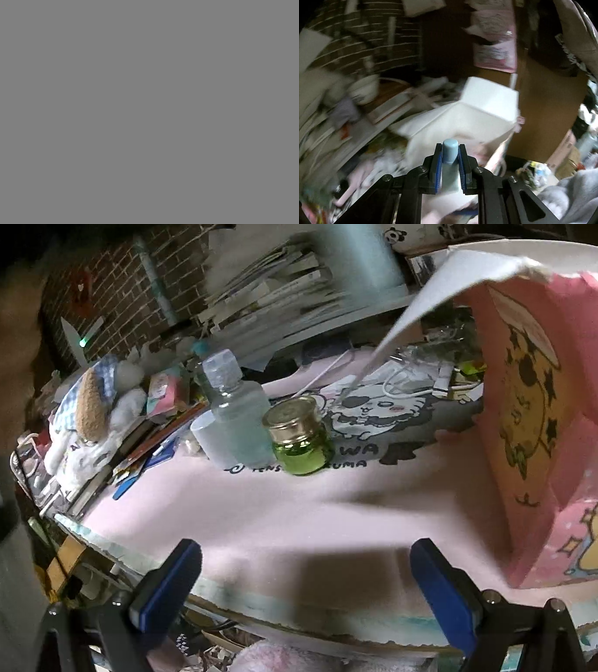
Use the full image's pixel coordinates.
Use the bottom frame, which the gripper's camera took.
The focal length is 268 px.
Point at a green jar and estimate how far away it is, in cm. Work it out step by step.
Position in the image: (300, 443)
Edges: (284, 401), (312, 473)
Size in the image = √((312 − 284)² + (473 − 401)²) = 77 px
Actual size ≈ 6.1 cm
Depth = focal length × actual size / size in the image = 268 × 6.1 / 77 = 21.2 cm
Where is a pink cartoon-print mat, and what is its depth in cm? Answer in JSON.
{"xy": [307, 514], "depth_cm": 17.8}
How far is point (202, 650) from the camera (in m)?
0.723
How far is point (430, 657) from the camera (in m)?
0.092
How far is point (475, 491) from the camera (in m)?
0.142
